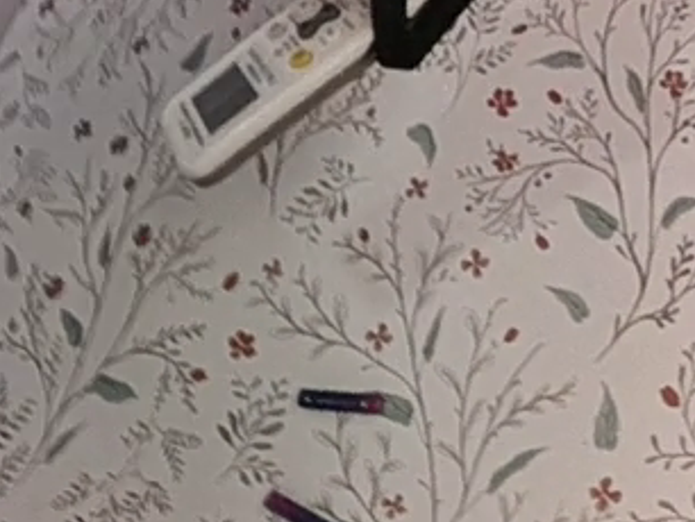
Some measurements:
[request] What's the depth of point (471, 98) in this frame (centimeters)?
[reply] The picture puts point (471, 98) at a depth of 42.5 centimeters.
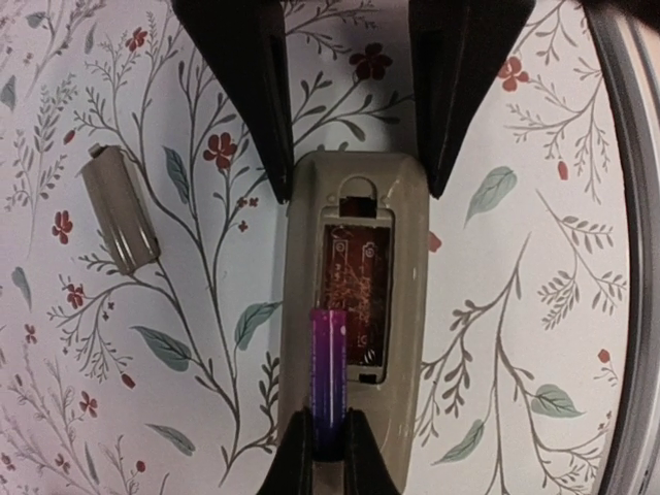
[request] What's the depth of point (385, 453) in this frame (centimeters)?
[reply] The picture puts point (385, 453) at a depth of 10.8 centimeters.
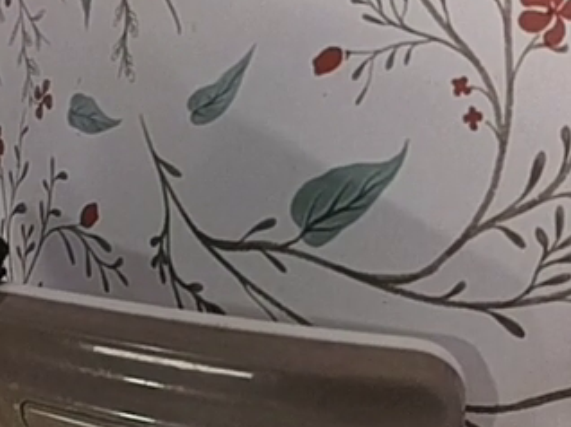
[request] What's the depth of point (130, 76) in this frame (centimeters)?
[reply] The picture puts point (130, 76) at a depth of 17.6 centimeters.
